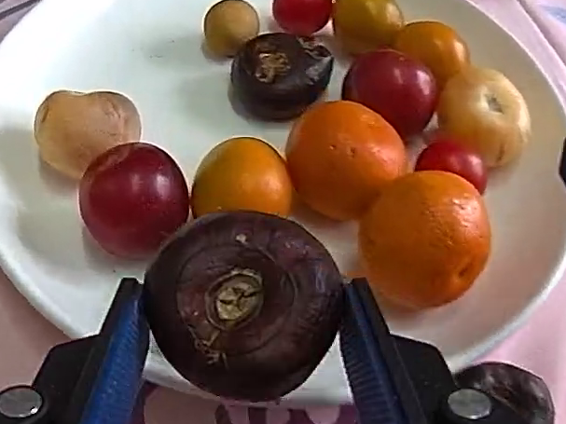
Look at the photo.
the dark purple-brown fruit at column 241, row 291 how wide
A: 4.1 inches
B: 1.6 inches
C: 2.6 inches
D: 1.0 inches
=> B: 1.6 inches
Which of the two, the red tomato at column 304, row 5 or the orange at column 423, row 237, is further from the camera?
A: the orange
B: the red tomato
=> B: the red tomato
